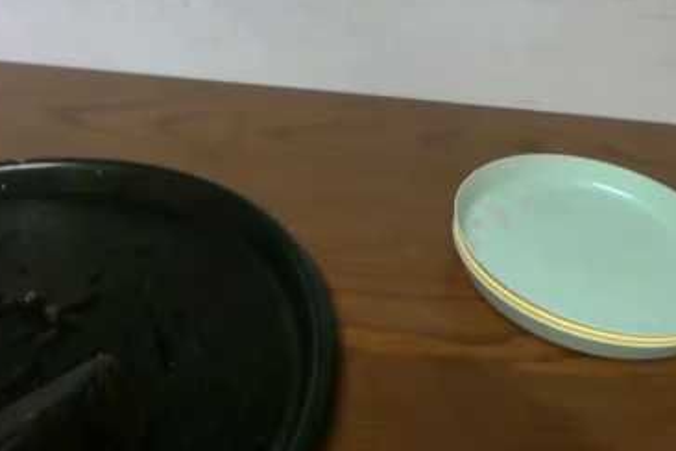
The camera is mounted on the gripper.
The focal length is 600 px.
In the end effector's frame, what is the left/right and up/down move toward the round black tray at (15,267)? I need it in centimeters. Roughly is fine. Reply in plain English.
To line the gripper up with the round black tray at (15,267) in its own frame, it should move 24 centimeters left and 12 centimeters down.

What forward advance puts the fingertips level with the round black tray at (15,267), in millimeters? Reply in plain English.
Along where the gripper points, the separation between its tips and the round black tray at (15,267) is 224 millimeters.

